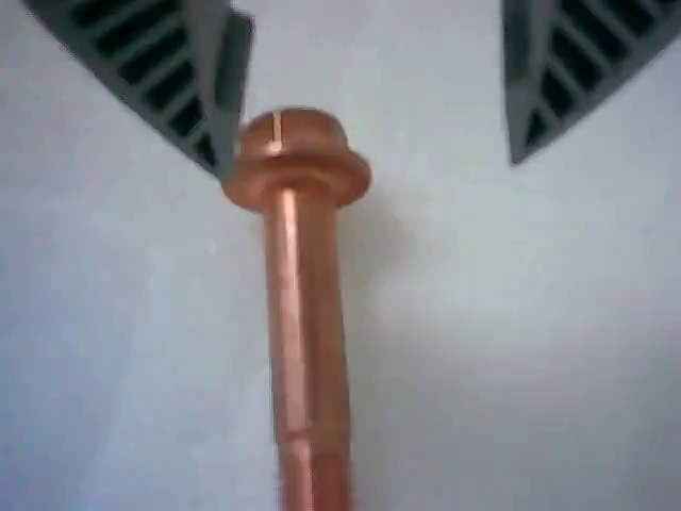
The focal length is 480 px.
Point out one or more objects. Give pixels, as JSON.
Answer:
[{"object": "copper bolt", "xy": [296, 160]}, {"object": "white paper", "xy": [552, 352]}]

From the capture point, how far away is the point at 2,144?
0.176m
